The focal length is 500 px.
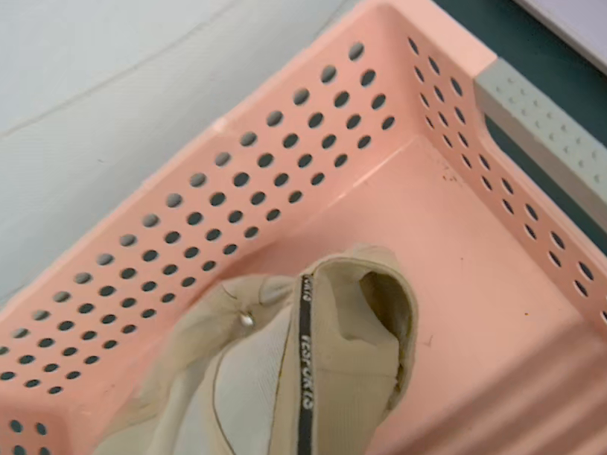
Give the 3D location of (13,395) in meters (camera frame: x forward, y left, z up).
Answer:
(0.264, 0.159, -0.087)

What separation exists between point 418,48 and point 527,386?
137mm

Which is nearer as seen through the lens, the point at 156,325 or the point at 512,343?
the point at 512,343

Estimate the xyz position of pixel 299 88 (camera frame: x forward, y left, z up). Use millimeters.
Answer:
(225, 2, 55)

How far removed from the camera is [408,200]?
261mm

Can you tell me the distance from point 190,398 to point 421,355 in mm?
107

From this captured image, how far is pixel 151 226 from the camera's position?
0.242m

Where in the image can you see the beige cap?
(325, 381)

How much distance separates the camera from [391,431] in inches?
8.46

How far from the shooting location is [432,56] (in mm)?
205

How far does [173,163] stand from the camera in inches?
8.92

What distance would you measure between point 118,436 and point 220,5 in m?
0.223

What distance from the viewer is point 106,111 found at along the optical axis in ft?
0.999

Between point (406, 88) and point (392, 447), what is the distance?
15.6 cm

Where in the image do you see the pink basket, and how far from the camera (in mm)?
[248,181], 249 mm

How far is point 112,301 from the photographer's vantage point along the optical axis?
0.258 m

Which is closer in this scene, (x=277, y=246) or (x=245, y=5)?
(x=277, y=246)

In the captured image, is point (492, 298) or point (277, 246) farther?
point (277, 246)

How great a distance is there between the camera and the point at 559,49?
0.870ft
